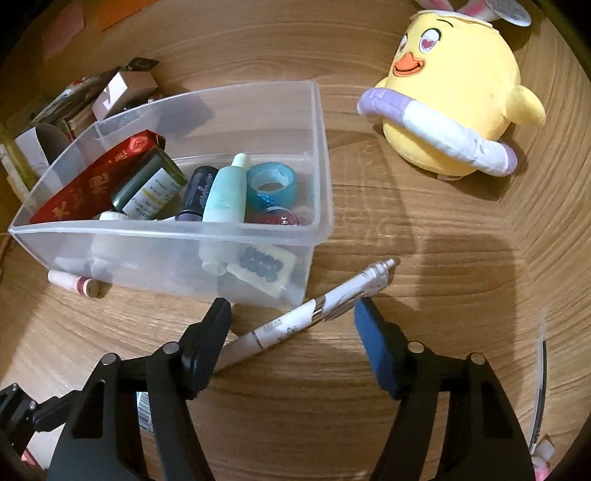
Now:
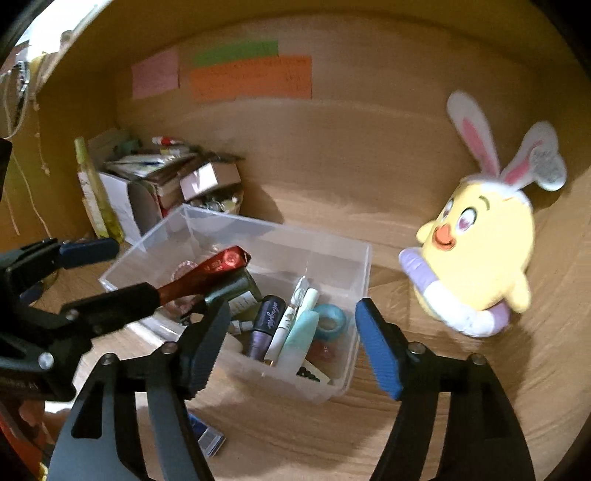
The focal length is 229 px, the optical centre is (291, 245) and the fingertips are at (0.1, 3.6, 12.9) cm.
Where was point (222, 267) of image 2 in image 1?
[126, 155]
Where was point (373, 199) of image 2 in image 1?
[311, 61]
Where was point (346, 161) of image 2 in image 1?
[272, 28]
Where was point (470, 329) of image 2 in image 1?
[482, 156]
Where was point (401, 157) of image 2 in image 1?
[336, 12]
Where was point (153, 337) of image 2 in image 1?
[71, 279]
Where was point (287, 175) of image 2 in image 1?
[208, 62]
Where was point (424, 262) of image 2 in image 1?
[391, 90]
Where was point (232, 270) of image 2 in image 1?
[139, 155]
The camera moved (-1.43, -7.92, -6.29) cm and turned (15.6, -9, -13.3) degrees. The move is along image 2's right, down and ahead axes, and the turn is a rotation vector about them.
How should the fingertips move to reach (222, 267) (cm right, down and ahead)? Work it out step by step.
In image 1: (126, 155)
Lens distortion: too large to triangulate
Depth ~ 23.4 cm
Right of the camera ~ -7.3 cm
Down from the camera ~ 2.3 cm
From the fingertips = (right, down, depth) - fingertips = (-7.3, 2.3, 23.4) - (0.1, 3.6, 12.9) = (-7.4, -1.3, 10.5) cm
Between the fingers? no
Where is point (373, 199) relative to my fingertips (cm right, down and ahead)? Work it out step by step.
In image 1: (311, 61)
Lens distortion: too large to triangulate
Depth ~ 32.1 cm
Right of the camera ~ 12.2 cm
Down from the camera ~ -6.9 cm
From the fingertips = (right, down, depth) - fingertips = (12.2, -6.9, 32.1) - (0.1, 3.6, 12.9) = (12.1, -10.5, 19.2) cm
Between the fingers? no
